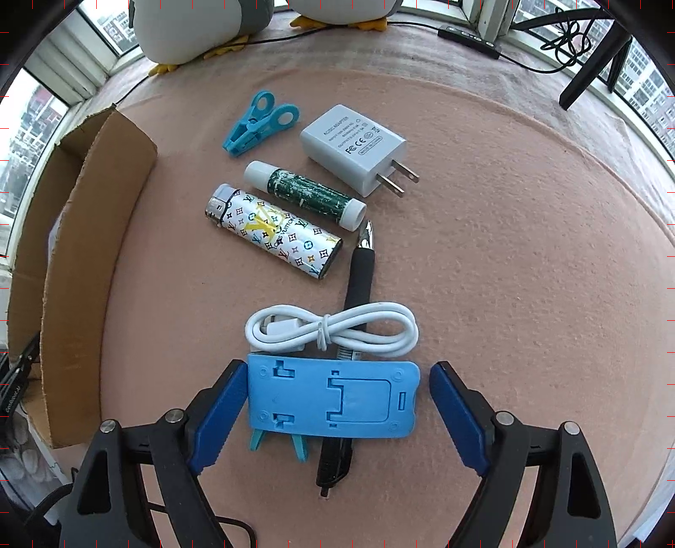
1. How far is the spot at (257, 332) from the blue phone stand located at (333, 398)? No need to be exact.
Around 0.04 m
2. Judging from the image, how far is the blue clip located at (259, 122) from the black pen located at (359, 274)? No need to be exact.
Around 0.11 m
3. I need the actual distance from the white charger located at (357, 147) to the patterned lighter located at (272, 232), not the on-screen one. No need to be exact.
Around 0.06 m
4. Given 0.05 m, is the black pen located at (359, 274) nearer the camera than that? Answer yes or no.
No
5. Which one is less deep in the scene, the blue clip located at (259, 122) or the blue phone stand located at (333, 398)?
The blue phone stand
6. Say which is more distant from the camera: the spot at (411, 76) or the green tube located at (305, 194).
The spot at (411, 76)
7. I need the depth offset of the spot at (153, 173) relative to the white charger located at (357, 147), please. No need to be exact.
Around 0.04 m
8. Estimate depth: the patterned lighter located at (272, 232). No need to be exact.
Around 0.12 m
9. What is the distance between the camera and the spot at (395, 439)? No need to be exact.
Around 0.12 m
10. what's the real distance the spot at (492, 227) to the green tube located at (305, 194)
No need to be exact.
Around 0.10 m
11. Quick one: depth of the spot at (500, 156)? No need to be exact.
Around 0.13 m
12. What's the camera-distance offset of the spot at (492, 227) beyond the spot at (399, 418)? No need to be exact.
Around 0.02 m
